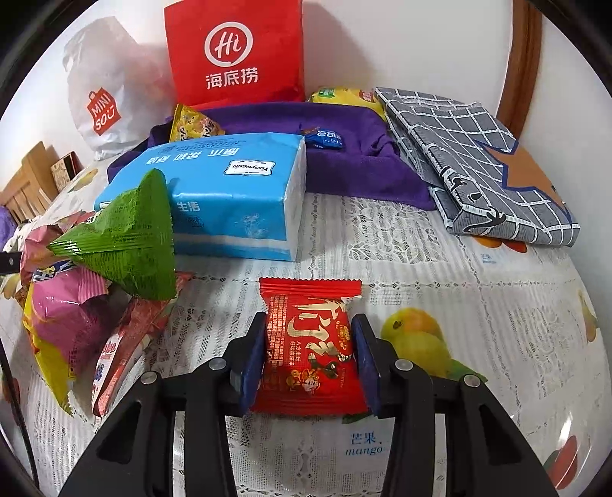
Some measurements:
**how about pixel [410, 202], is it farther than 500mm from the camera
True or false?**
False.

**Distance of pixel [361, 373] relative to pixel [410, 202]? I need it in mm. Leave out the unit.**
163

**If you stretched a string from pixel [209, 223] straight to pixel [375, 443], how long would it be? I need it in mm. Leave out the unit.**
144

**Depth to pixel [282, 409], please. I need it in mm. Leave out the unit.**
84

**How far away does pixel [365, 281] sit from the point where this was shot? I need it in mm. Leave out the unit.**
145

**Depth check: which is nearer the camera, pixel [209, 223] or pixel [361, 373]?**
pixel [361, 373]

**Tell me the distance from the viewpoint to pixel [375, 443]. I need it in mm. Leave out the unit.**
80

